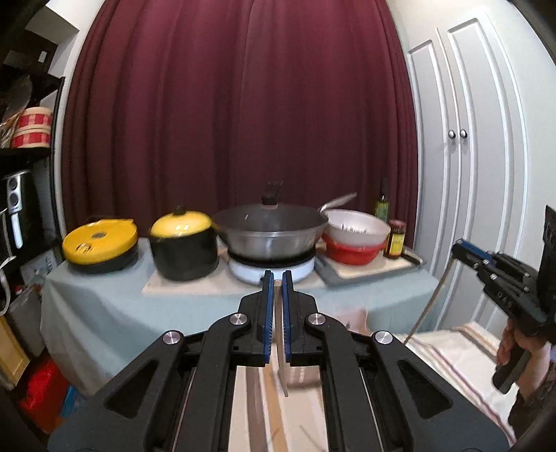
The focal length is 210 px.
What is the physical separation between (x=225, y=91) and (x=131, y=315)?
916mm

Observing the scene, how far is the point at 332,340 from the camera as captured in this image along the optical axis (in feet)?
0.216

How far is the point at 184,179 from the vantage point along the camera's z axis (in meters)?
0.873

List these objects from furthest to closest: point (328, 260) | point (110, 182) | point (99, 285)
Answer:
point (110, 182), point (328, 260), point (99, 285)

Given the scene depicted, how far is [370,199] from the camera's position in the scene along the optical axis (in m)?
0.997

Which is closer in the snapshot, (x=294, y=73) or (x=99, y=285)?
(x=99, y=285)

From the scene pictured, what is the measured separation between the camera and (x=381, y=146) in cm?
86.7

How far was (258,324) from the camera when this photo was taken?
0.079m

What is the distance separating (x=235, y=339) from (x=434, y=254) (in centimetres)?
108.9

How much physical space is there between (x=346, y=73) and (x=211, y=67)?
646 millimetres

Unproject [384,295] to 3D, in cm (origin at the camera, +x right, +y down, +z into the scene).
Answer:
(30.6, 20.4, 53.7)

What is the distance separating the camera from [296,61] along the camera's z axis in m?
0.777

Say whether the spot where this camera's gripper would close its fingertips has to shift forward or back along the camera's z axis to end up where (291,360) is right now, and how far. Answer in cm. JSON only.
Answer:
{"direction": "back", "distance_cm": 6.4}

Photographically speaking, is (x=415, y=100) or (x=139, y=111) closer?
(x=139, y=111)

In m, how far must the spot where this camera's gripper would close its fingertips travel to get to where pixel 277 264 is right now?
0.398

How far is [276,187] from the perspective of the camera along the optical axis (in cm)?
66.0

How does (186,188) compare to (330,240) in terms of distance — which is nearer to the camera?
(330,240)

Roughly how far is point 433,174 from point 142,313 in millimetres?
1249

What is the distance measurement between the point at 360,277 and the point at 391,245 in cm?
18.3

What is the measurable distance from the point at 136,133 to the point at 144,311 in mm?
758

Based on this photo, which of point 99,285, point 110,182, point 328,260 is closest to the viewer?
point 99,285

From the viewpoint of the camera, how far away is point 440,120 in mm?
689

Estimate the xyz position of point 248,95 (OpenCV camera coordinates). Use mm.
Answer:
(-124, -547, 781)

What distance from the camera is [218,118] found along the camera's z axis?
0.838 meters

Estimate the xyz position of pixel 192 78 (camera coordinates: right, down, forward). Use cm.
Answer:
(-37.6, -64.6, 73.0)

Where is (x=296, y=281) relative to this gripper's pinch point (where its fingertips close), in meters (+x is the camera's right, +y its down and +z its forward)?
(0.053, 0.122, 0.444)

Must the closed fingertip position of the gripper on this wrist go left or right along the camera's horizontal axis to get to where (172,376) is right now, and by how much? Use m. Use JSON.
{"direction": "left", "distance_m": 0.033}
